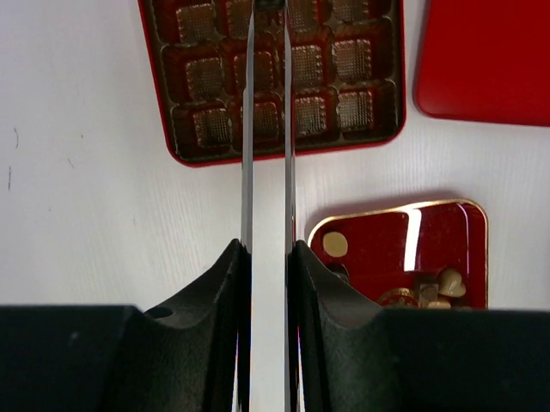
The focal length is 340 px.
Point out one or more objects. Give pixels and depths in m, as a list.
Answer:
- flat red lid (490, 60): 0.286 m
- red grid box (160, 77): 0.247 m

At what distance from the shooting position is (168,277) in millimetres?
349

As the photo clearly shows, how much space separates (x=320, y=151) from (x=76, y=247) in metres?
0.266

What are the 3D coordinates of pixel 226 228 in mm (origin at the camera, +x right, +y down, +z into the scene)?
(-49, 21, 334)

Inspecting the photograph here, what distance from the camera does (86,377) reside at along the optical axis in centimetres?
3.0

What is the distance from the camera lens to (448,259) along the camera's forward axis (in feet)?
1.101

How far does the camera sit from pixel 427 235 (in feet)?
1.080

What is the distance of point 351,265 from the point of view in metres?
0.339

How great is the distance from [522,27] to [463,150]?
0.355 feet

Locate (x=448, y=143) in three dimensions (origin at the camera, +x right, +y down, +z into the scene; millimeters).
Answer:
(159, -59, 309)

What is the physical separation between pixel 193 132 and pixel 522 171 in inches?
11.92

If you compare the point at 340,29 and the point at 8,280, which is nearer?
the point at 340,29

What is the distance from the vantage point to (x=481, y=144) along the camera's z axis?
30.9 cm

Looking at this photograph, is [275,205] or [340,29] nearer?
[340,29]

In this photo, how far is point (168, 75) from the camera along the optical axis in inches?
9.82

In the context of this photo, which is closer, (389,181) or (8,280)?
(389,181)

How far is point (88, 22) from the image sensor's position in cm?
28.8
